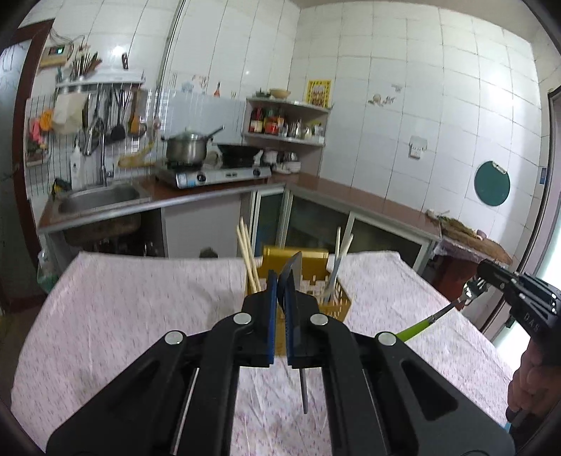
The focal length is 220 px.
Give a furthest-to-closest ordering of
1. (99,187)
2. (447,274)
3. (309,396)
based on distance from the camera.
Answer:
(447,274), (99,187), (309,396)

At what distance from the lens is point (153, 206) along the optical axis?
2.775 feet

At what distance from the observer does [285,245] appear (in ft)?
5.704

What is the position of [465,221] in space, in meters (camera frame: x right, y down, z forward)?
(1.440, -0.043, 1.254)

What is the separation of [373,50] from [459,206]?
4.956 feet

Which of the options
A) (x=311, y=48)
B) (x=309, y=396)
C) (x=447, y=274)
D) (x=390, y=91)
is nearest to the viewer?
(x=309, y=396)

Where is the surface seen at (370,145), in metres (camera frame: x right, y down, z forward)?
(0.752, -0.687, 1.632)

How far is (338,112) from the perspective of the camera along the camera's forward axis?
172.1cm

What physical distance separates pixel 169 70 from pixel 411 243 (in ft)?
6.183

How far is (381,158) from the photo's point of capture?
63.06 inches

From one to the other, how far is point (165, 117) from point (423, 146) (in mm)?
1906

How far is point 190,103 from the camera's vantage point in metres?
1.294

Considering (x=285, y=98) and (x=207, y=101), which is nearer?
(x=207, y=101)

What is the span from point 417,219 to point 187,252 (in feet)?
4.687

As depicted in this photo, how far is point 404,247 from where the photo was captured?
44.83 inches

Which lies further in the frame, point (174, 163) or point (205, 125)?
point (205, 125)

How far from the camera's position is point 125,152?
1.044m

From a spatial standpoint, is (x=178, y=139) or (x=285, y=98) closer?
(x=178, y=139)

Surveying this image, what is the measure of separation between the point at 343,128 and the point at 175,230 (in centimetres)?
158.0

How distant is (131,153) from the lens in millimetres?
1084

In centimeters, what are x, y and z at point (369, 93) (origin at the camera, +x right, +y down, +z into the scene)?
(76.3, -113.9, 149.3)

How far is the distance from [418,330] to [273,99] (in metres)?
1.842

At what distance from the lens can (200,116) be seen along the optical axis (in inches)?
55.44
